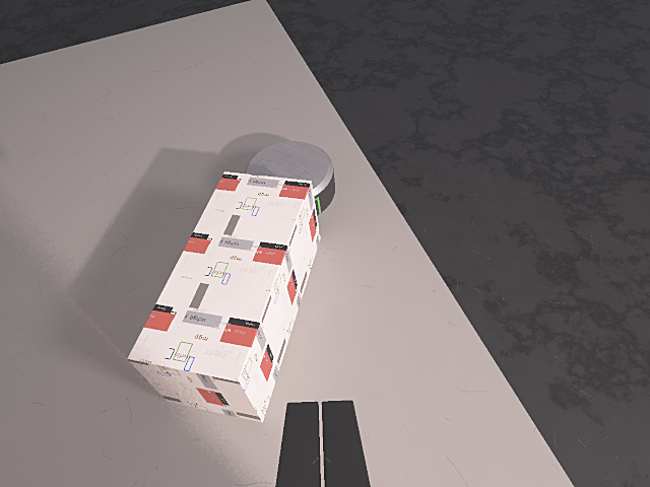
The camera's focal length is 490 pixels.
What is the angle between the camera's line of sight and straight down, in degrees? 39°
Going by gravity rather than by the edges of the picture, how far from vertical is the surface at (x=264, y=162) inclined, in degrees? 90°
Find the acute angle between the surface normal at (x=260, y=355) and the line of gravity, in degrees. 90°
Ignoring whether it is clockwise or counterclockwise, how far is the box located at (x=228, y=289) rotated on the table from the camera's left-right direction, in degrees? 76°
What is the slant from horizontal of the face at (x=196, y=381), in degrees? 90°
